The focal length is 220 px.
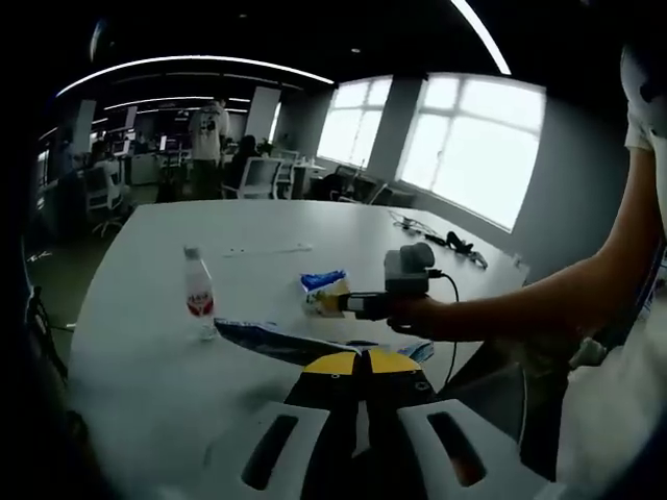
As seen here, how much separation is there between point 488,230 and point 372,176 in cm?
191.9

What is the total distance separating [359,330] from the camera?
448 millimetres

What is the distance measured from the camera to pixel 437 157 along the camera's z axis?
2.441 m

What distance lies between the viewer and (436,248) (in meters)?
1.082

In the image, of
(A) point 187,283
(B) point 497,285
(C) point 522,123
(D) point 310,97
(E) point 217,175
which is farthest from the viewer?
(D) point 310,97

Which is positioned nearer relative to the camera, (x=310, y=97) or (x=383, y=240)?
(x=383, y=240)

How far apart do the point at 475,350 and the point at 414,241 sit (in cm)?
71.3

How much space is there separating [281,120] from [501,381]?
255.23 inches

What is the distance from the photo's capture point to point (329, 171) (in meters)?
3.662

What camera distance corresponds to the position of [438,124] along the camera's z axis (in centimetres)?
233.3

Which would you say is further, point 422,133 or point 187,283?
point 422,133

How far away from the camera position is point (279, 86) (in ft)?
13.301

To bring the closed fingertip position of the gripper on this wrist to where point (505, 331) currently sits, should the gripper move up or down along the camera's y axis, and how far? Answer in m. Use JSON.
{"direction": "down", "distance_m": 0.046}

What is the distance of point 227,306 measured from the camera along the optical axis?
39.7 centimetres

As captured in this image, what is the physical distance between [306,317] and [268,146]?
11.687ft

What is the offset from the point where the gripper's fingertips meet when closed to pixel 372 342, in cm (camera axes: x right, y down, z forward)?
(3.7, 11.6, 28.8)

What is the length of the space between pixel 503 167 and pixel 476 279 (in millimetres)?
1774

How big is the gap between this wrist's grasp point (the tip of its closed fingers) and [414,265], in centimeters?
20.1

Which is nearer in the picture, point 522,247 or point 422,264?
point 422,264

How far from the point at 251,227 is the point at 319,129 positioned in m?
4.266

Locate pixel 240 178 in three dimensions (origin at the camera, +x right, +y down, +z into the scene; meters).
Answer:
(-1.092, -0.749, 1.802)

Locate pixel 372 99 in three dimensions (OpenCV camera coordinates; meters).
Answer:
(0.299, -2.705, 3.076)

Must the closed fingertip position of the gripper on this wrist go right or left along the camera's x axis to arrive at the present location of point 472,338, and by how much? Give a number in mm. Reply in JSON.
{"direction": "right", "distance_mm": 161}

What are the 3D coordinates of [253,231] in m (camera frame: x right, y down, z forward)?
(-0.366, -0.093, 0.736)

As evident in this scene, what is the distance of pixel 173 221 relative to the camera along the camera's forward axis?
63.5 cm

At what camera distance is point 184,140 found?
217.3 cm

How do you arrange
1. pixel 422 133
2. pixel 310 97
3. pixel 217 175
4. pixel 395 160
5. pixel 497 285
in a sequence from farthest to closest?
pixel 310 97 > pixel 395 160 > pixel 422 133 > pixel 217 175 > pixel 497 285
